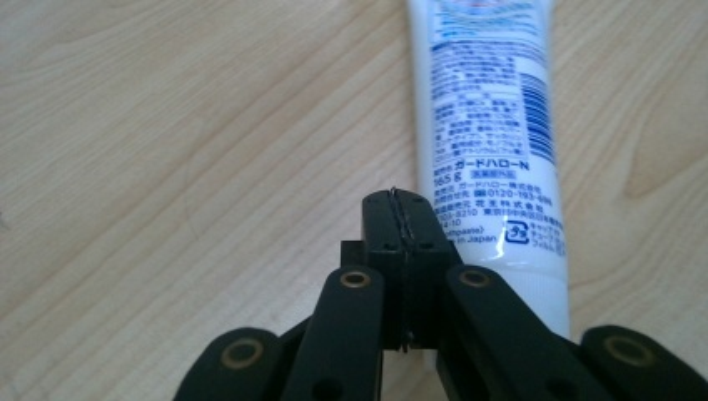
1. Please report the distance between the lens and the spot at pixel 209,65. In centimeters, please. A rough figure will do. Spell it out.
Seventeen centimetres
2. Quick sanity check: the tube at 491,126 more than 20 centimetres out from the camera?
No
3. Order the spot at pixel 227,157 and the spot at pixel 304,303 by distance to the camera: which is closest?
The spot at pixel 304,303
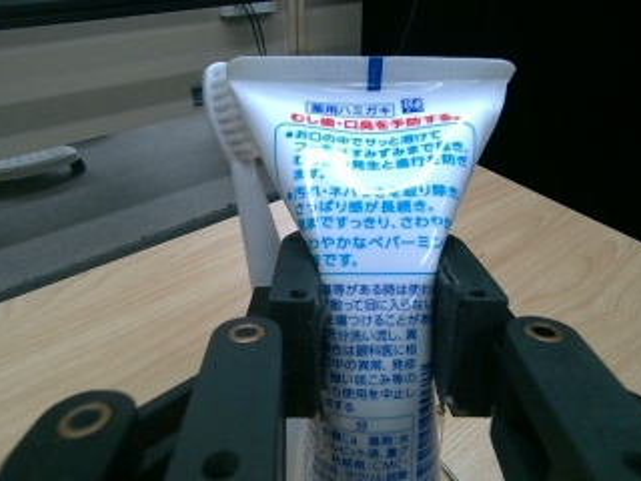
4. Please report the distance between the lens and the spot at pixel 153,137. In centimeters, please. A rough figure will do. Spell it out.
Two hundred one centimetres
5. Quick sanity check: the spot at pixel 241,293 more than 26 centimetres out from the camera?
Yes
6. Order the spot at pixel 569,425 and the spot at pixel 285,309 by distance to the camera: which is closest?
The spot at pixel 569,425
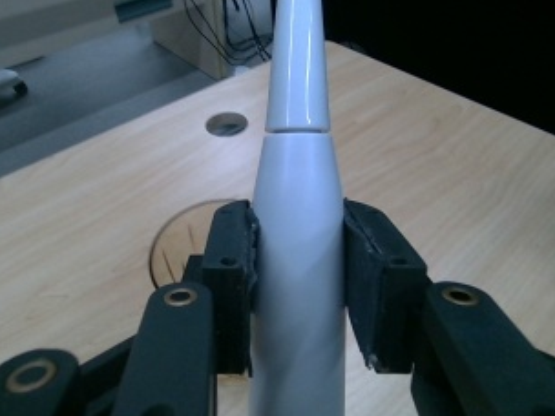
7. Please report the distance between the lens and the thick handle at 296,267. In centimeters, please. A rough figure will do. Spell it out.
Nine centimetres
8. Quick sanity check: the spot at pixel 285,115 more than 21 centimetres out from the camera?
No
9. Order the spot at pixel 26,99 and the spot at pixel 462,199 by distance to the camera: which is closest?
The spot at pixel 462,199
